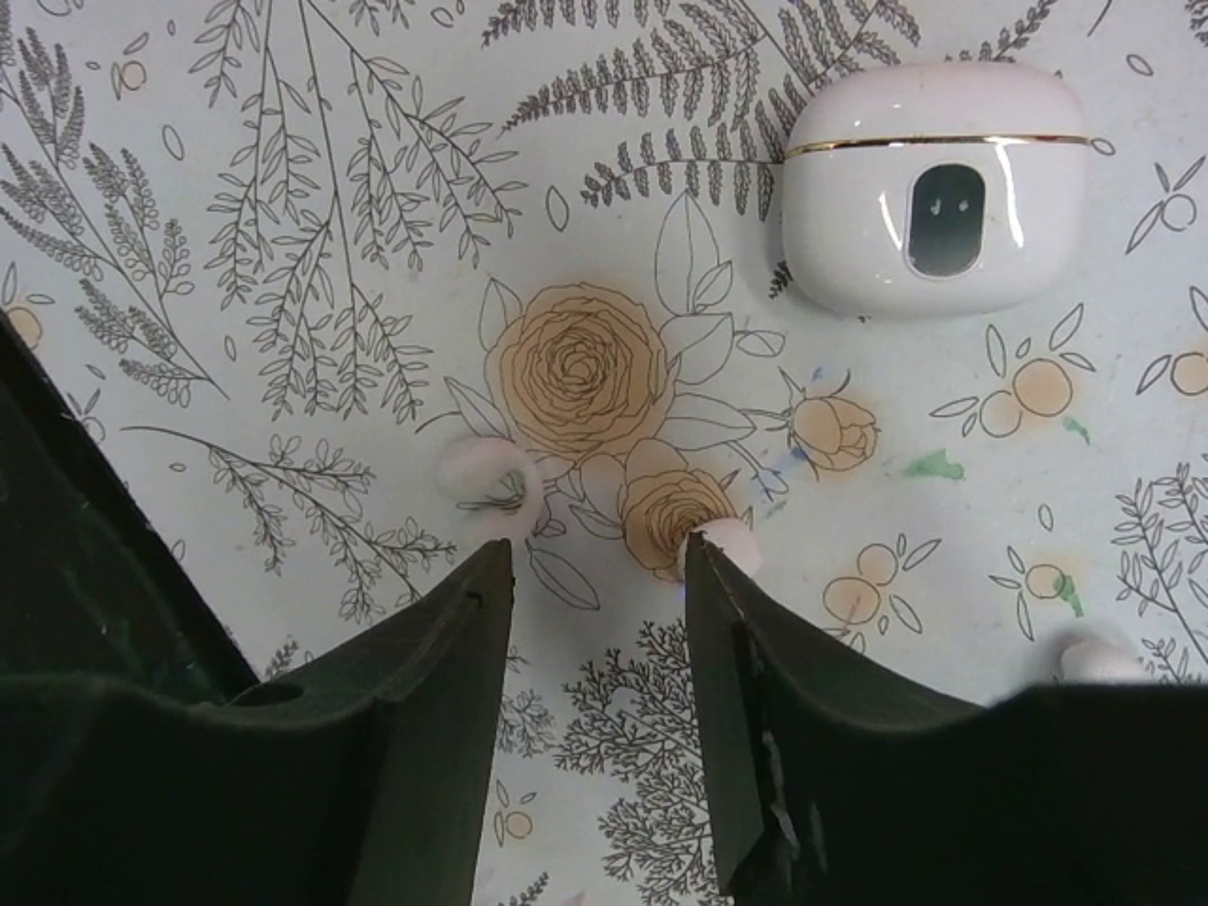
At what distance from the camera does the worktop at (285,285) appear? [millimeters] Depth: 170 mm.
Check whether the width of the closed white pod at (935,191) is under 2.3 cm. No
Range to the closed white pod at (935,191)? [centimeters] Approximately 12.9 cm.
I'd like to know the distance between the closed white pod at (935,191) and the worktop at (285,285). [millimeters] Straight line: 138 mm.
